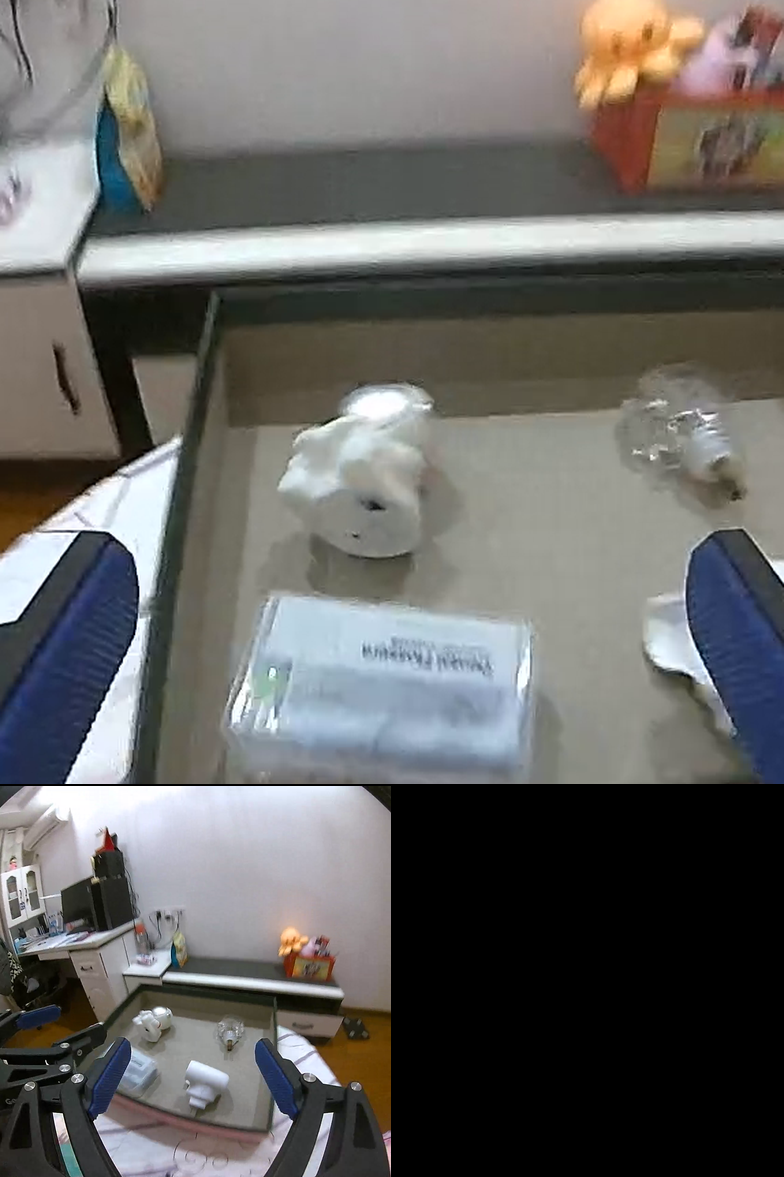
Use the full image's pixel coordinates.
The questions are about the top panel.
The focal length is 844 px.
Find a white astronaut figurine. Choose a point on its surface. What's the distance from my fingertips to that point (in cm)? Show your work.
Where the fingertips would meet: at (403, 536), depth ≈ 13.1 cm
White astronaut figurine: at (363, 476), depth ≈ 28.5 cm
Ahead = object depth − fingertip depth = 28.5 − 13.1 = 15.4 cm
Right of the fingertips ≈ -1.4 cm
Down from the fingertips ≈ 2.0 cm
Total distance = √(ahead² + right² + down²) = √(15.4² + (-1.4)² + 2.0²) = 15.6 cm
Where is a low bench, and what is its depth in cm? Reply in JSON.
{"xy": [493, 224], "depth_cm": 113.8}
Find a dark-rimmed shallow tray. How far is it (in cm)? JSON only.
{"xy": [186, 517], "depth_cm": 26.7}
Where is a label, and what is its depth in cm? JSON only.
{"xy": [424, 638], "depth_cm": 24.0}
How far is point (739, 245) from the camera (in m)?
1.100
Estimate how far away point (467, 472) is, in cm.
34.1
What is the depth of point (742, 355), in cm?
37.2
